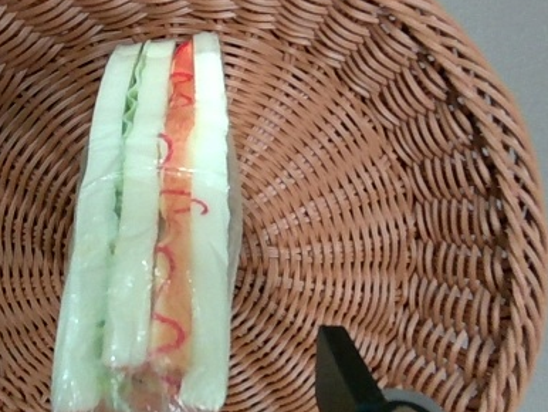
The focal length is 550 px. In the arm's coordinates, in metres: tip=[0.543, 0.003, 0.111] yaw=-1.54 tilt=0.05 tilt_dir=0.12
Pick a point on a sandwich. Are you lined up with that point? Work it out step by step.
Sandwich: at (151, 247)
Going straight down, the gripper lands at: (158, 332)
Offset right in the image ≈ -0.002 m
Offset up in the image ≈ 0.024 m
Image right, in the arm's axes = (cos(yaw), sin(yaw)) = (cos(-1.54), sin(-1.54)) = (0.031, -1.000)
Image up, in the arm's axes = (-sin(yaw), cos(yaw)) = (1.000, 0.031)
Move = offset right * image right + offset up * image up = -0.002 * (0.031, -1.000) + 0.024 * (1.000, 0.031) = (0.024, 0.003) m
Target = tip + move = (0.543, 0.003) + (0.024, 0.003) = (0.567, 0.006) m
Distance to move = sqrt(0.024^2 + 0.003^2) = 0.024 m
Lined up (within 0.02 m)? 0.024 >= 0.02, so no
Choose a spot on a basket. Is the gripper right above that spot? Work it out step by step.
Basket: at (379, 165)
Going straight down, the gripper lands at: (158, 332)
Offset right in the image ≈ 0.096 m
Offset up in the image ≈ 0.037 m
Image right, in the arm's axes = (cos(yaw), sin(yaw)) = (cos(-1.54), sin(-1.54)) = (0.031, -1.000)
Image up, in the arm's axes = (-sin(yaw), cos(yaw)) = (1.000, 0.031)
Move = offset right * image right + offset up * image up = 0.096 * (0.031, -1.000) + 0.037 * (1.000, 0.031) = (0.040, -0.095) m
Target = tip + move = (0.543, 0.003) + (0.040, -0.095) = (0.583, -0.092) m
Distance to move = sqrt(0.040^2 + (-0.095)^2) = 0.103 m
Lined up (within 0.02 m)? 0.103 >= 0.02, so no
